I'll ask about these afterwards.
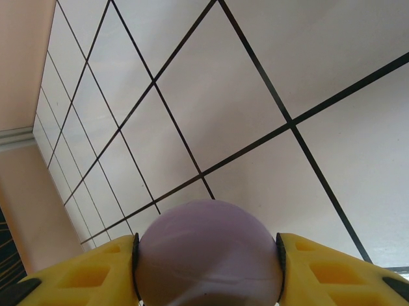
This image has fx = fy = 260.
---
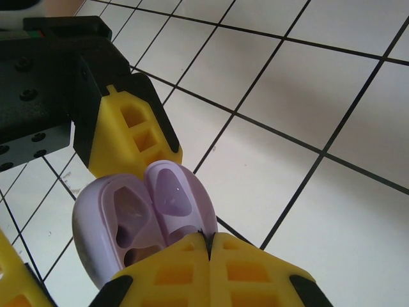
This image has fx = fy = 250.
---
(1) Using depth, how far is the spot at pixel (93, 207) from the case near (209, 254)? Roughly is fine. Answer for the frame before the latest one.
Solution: Close to 18 inches.
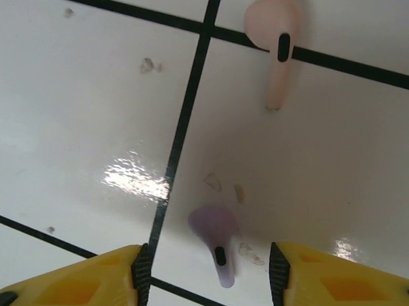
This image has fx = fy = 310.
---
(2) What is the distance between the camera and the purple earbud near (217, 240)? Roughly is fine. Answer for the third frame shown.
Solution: About 4 inches.
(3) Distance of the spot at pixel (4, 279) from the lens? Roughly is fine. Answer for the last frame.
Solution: 6 inches.
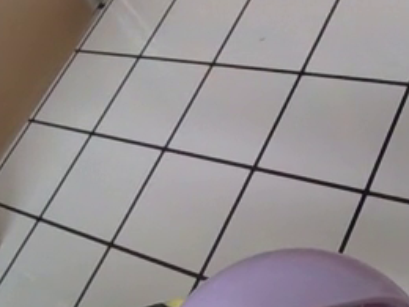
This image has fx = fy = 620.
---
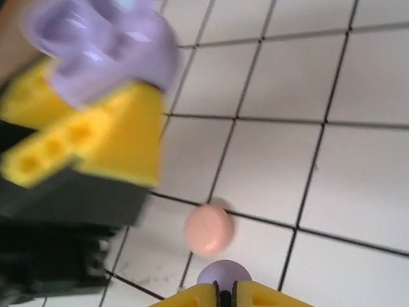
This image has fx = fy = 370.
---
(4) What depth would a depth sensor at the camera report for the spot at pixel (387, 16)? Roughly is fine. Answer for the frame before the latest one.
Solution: 21 inches or so.
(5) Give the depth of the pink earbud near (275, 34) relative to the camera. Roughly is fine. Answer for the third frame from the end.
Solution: I'd say 4 inches.
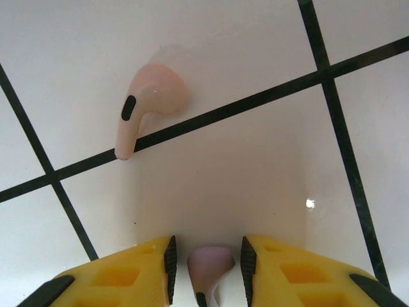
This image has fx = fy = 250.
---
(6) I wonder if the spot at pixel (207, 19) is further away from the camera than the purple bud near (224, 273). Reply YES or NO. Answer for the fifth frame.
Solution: YES.
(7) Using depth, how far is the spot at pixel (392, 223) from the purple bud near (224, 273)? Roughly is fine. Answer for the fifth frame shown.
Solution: Estimated: 9 inches.
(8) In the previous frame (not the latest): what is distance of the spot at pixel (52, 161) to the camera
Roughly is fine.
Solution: The depth is 5 inches.
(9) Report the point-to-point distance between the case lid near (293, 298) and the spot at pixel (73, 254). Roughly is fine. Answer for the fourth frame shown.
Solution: It's about 19 inches.
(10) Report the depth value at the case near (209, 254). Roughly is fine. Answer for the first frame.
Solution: Depth: 3 inches.
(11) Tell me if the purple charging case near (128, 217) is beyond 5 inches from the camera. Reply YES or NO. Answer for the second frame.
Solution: NO.
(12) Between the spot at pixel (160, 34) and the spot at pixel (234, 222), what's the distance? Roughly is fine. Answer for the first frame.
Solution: I get 8 inches.
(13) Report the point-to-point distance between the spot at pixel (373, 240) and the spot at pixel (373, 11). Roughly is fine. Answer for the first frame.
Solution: roughly 5 inches
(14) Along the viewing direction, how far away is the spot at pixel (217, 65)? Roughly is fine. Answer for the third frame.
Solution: Roughly 4 inches.
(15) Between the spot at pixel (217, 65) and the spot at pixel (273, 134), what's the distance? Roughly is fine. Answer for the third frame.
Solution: Roughly 1 inch in a straight line.
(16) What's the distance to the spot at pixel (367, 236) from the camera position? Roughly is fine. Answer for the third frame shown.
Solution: It's roughly 4 inches from the lens.
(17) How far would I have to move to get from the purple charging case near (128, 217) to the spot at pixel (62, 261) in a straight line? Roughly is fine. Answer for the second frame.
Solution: The distance is about 11 inches.
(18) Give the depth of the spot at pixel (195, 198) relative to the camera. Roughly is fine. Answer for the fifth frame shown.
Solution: I'd say 15 inches.
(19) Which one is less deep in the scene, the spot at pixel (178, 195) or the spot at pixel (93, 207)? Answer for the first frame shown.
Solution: Should be the spot at pixel (178, 195).
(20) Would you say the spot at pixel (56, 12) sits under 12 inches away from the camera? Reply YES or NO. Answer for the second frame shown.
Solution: NO.
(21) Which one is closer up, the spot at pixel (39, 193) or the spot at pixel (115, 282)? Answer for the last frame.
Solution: The closer one is the spot at pixel (115, 282).
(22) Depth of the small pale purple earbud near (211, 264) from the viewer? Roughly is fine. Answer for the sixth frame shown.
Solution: The depth is 3 inches.
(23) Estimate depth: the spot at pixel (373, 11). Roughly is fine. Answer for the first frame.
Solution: It's 5 inches away.
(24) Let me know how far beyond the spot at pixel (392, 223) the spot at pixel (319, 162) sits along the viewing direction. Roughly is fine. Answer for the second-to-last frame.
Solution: I'd say 2 inches.
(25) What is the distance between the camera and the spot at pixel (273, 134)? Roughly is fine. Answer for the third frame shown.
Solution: Close to 4 inches.
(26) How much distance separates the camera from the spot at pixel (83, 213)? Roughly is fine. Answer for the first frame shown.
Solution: Close to 20 inches.
